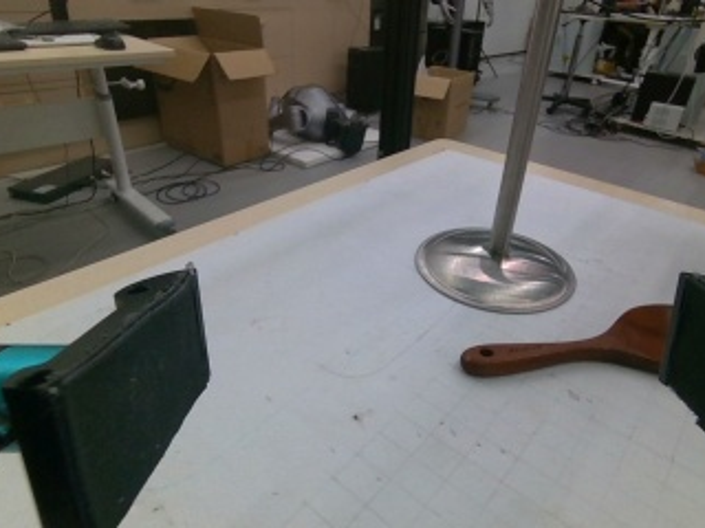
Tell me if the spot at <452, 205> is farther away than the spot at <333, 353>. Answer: Yep
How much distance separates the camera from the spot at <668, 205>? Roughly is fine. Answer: 61 centimeters
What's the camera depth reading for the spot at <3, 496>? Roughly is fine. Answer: 25 centimeters
